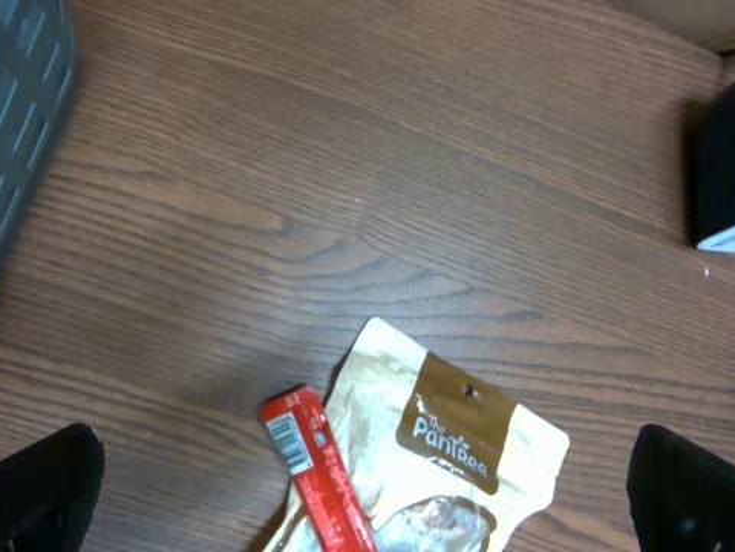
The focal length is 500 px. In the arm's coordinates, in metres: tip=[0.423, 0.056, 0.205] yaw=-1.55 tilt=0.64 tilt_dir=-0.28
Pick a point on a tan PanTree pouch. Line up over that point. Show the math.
Tan PanTree pouch: at (452, 454)
Spot straight below the gripper: (279, 386)
Error right in the image ≈ 0.098 m
Error up in the image ≈ -0.038 m
Image right, in the arm's axes = (cos(yaw), sin(yaw)) = (cos(-1.55), sin(-1.55)) = (0.021, -1.000)
Image up, in the arm's axes = (-sin(yaw), cos(yaw)) = (1.000, 0.021)
Move = error right × image right + error up × image up = 0.098 × (0.021, -1.000) + (-0.038) × (1.000, 0.021) = (-0.036, -0.099) m
New position = tip + move = (0.423, 0.056) + (-0.036, -0.099) = (0.387, -0.043) m
Length of the move = √((-0.036)² + (-0.099)²) = 0.105 m
Lined up to begin with (within 0.02 m)? 0.105 ≥ 0.02, so no
